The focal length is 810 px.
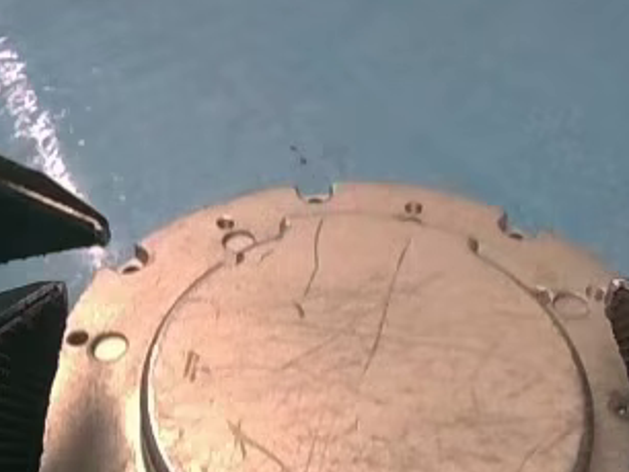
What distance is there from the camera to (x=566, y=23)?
0.824 ft

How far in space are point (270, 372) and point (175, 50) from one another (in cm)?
20.8

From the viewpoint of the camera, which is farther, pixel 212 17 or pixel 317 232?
pixel 212 17

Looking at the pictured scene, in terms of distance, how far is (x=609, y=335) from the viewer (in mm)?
108

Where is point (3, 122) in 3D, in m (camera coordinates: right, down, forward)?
(-0.106, -0.039, 0.268)

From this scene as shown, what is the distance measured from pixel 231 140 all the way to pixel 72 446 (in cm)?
14.9

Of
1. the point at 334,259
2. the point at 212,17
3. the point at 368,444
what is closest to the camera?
the point at 368,444

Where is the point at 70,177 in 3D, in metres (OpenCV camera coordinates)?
(-0.073, -0.017, 0.239)

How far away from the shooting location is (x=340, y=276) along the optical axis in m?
0.106

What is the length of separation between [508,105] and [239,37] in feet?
0.330

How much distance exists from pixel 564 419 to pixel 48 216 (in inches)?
3.86

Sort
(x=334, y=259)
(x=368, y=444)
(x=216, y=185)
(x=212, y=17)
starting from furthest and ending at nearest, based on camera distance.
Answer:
1. (x=212, y=17)
2. (x=216, y=185)
3. (x=334, y=259)
4. (x=368, y=444)

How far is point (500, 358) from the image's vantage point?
0.095 metres

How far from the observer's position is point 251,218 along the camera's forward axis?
122mm

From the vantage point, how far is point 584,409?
0.090 metres

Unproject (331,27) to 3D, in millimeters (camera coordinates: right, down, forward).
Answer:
(6, -70, 273)

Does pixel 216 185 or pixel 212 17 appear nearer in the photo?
pixel 216 185

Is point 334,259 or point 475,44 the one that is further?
point 475,44

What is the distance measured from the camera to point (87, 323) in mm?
113

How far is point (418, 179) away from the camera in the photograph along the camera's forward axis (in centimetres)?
21.1

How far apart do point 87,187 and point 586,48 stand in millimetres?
151

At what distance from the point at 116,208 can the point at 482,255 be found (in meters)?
0.134

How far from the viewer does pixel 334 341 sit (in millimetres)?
98
